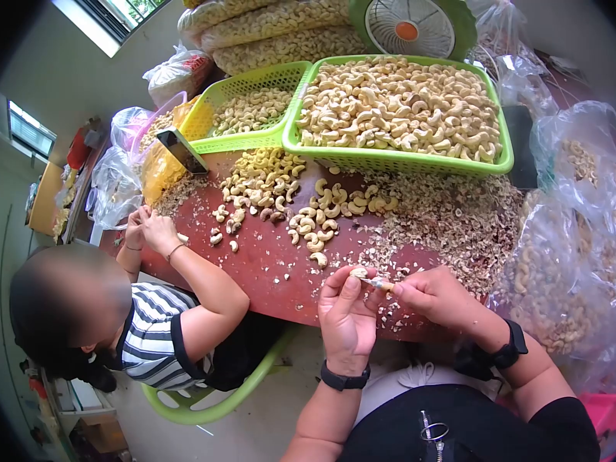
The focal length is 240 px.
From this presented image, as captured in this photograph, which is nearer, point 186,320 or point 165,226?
point 186,320

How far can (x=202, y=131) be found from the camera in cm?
56.5

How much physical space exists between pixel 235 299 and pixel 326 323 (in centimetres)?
16.3

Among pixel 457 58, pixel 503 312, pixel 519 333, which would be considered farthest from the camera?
pixel 457 58

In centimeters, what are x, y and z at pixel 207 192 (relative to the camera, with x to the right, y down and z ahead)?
(-22.9, -8.8, 50.4)

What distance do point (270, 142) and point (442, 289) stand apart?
0.39 m

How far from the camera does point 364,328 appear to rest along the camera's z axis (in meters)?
0.26

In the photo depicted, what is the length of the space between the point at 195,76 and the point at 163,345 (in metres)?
0.84

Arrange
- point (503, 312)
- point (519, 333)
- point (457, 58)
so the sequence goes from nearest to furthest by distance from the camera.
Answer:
point (519, 333), point (503, 312), point (457, 58)

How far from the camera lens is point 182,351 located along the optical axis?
0.28 meters

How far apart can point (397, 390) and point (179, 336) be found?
13.91 inches

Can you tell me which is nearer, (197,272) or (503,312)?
(503,312)

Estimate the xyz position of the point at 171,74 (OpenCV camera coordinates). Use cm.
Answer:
(-51.0, -57.4, 61.6)

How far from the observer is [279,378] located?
0.84 metres

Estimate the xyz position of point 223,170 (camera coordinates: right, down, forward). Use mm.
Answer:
(-196, -140, 511)

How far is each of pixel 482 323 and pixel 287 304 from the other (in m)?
0.28

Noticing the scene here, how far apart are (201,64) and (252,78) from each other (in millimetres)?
346

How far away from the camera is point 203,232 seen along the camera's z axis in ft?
1.55

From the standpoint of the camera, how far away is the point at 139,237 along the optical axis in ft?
1.40

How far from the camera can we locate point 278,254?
39.6 cm

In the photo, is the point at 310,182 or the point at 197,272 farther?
the point at 310,182

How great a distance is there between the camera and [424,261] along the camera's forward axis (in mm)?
314

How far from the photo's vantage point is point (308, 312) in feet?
1.14
